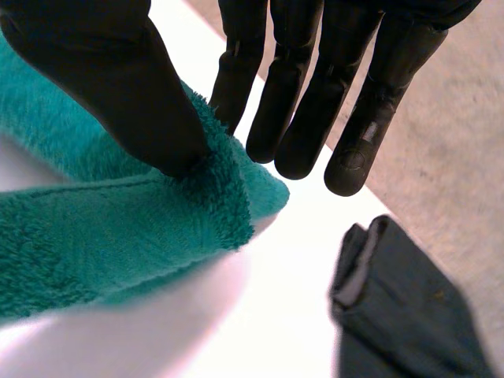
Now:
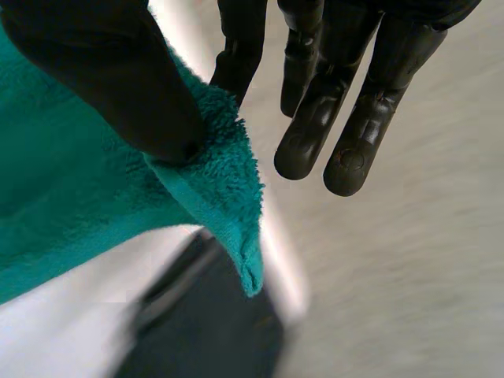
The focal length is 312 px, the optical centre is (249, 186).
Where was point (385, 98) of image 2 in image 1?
on the gripper
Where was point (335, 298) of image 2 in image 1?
[488, 283]
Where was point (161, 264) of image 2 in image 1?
[327, 267]
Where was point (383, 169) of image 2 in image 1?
[485, 138]
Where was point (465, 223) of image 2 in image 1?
out of view
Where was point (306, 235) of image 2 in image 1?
[430, 227]
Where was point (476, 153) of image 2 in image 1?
out of view
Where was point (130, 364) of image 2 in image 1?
[343, 346]
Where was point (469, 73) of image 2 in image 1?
out of view
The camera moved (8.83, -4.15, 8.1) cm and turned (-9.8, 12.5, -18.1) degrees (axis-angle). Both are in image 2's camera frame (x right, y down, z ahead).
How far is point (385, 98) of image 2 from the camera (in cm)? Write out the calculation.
Same point in image 1: it moves with the camera, so can't triangulate
Estimated depth ~ 11.6 cm
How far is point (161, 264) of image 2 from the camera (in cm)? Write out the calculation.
Same point in image 1: (327, 267)
Lens distortion: small
Without the rotation = (327, 267) rotated by (9.8, -12.5, 18.1) degrees = (238, 220)
Disparity in x = 238 - 161 = 77 px
Pixels from centre = 238 - 249 = -11 px
Depth = (focal length * move right - pixels from centre * move ahead) / disparity = (312 * 8.83 - (-11) * 8.1) / 77 = (2754.96 - (-89.1)) / 77 = 2844.06 / 77 = 36.9 cm
